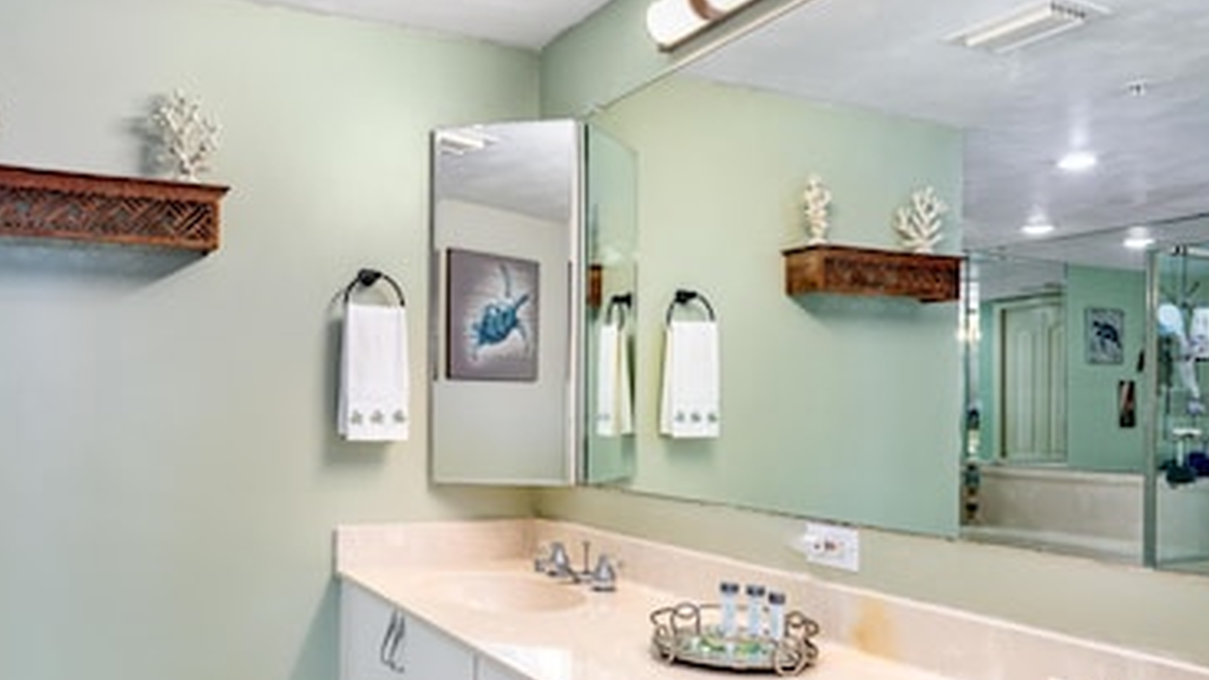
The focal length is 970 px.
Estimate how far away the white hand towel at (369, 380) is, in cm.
252.1
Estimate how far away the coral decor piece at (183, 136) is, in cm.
233.2
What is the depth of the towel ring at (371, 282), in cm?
259.8
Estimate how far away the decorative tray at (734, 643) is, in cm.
163.2
